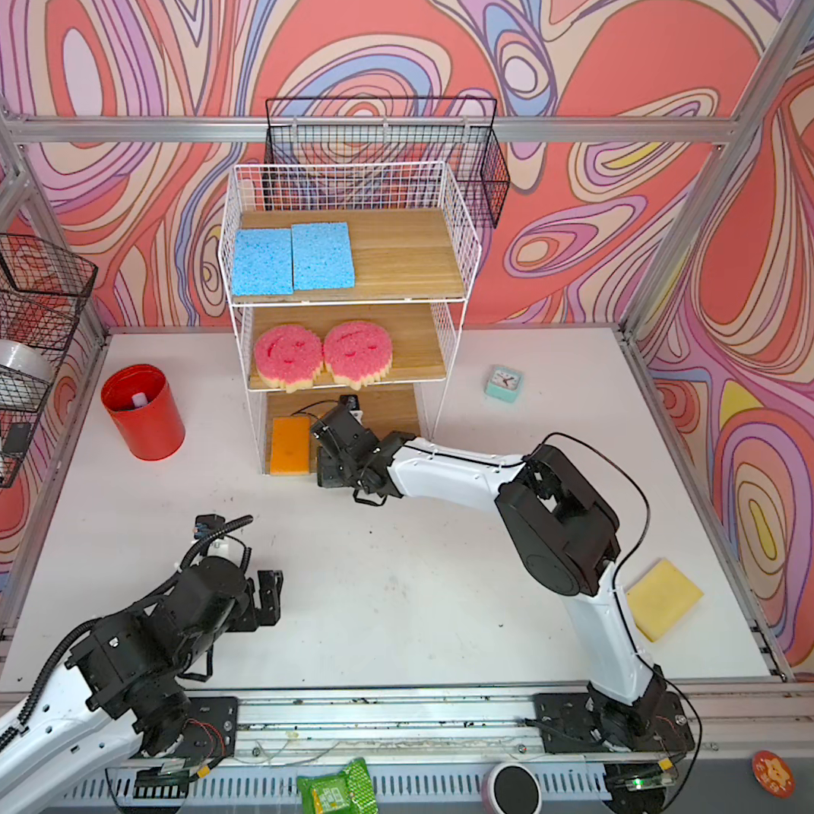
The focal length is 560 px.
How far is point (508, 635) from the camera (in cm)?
83.1
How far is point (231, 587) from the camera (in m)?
0.587
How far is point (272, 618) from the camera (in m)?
0.699
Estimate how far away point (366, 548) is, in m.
0.914
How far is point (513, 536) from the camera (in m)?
0.565
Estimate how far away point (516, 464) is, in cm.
58.3
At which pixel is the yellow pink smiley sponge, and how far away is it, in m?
(359, 353), 0.804 m
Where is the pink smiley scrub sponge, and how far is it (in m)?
(289, 356), 0.807 m
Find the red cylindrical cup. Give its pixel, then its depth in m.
(139, 397), 1.008 m
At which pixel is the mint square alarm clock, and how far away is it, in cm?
(505, 384), 111.4 cm
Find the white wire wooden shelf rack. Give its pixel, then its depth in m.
(342, 280), 0.696 m
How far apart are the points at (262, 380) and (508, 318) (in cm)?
70.2
